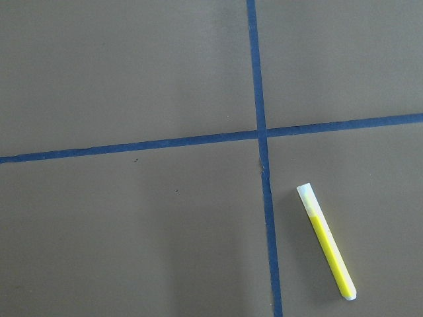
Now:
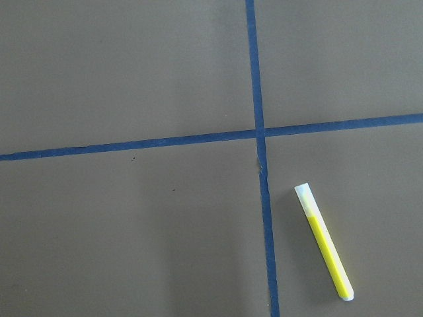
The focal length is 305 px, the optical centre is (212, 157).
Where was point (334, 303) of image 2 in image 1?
[336, 302]
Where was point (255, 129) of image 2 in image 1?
[257, 129]
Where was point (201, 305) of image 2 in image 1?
[205, 305]
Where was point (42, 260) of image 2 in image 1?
[46, 261]
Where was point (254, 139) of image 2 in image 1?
[256, 140]
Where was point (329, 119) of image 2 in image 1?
[330, 119]
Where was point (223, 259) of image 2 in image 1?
[226, 259]
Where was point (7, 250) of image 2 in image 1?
[12, 251]
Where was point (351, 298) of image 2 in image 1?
[354, 297]
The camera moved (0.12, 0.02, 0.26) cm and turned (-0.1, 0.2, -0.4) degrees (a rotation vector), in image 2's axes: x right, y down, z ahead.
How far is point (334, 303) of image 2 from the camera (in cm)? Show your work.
In image 1: (336, 302)
Lens distortion: small
With the camera's turn undone = (336, 302) rotated by (0.1, -0.2, 0.4) degrees = (334, 302)
Parallax in y = 302 - 303 = -1 px, too small to triangulate
Depth ≈ 34.0 cm
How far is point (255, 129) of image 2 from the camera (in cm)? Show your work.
In image 1: (257, 129)
Lens distortion: small
With the camera's turn undone = (257, 129) rotated by (0.1, -0.2, 0.4) degrees = (256, 129)
Parallax in x = 256 - 255 = 1 px, too small to triangulate
Depth ≈ 36.2 cm
